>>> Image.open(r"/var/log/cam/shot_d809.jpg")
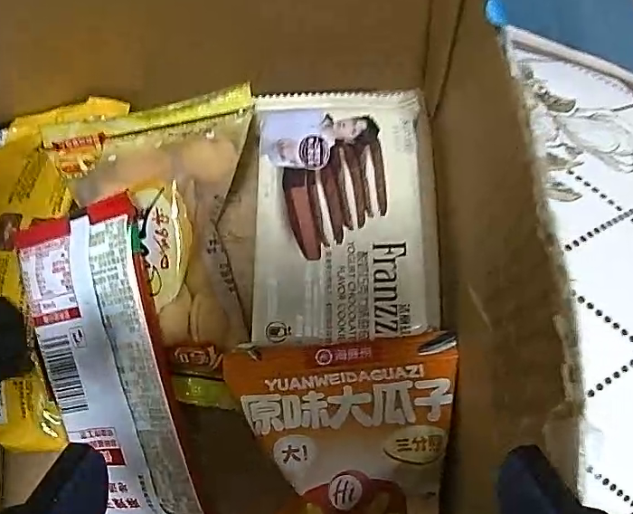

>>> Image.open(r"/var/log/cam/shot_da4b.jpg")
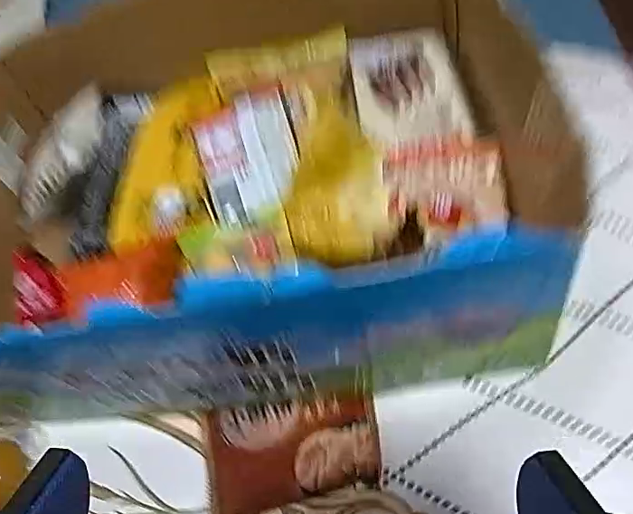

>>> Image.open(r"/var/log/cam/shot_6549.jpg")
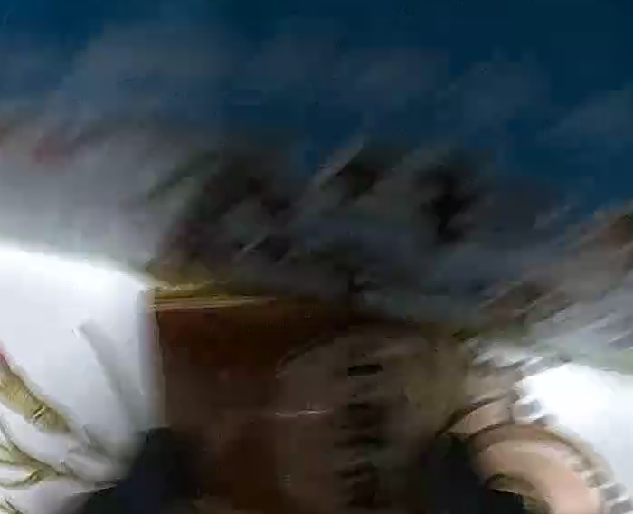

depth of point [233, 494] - 4.1 inches
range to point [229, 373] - 4.4 inches
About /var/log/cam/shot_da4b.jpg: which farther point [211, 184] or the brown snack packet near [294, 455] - point [211, 184]
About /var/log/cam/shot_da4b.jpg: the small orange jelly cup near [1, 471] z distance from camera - 10.8 inches
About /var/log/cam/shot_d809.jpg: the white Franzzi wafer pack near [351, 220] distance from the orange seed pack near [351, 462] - 3.4 inches
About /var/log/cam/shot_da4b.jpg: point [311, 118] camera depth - 12.5 inches
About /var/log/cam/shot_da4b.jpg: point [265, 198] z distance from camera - 11.9 inches
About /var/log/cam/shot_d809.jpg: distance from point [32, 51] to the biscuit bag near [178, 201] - 3.8 inches
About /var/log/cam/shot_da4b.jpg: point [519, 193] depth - 10.3 inches
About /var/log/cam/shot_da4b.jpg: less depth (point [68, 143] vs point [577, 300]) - point [577, 300]
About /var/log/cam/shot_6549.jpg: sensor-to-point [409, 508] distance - 4.0 inches
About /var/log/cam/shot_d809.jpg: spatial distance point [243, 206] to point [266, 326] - 1.9 inches
